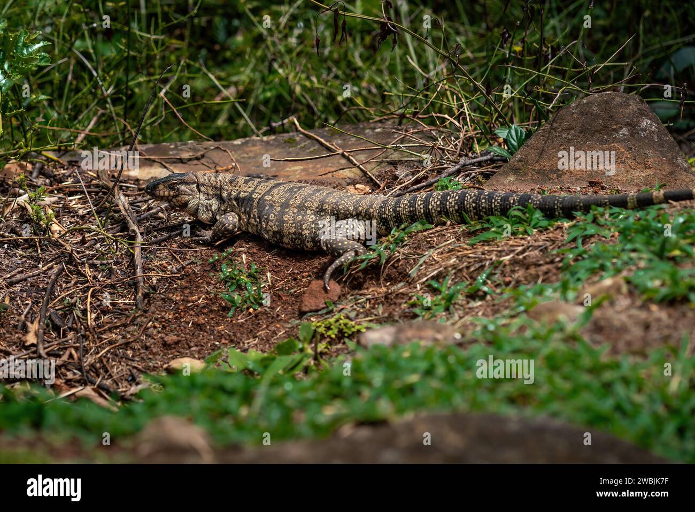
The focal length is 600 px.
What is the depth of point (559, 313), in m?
3.93
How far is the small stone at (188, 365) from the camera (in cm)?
503.5
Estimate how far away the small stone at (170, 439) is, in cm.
285.2
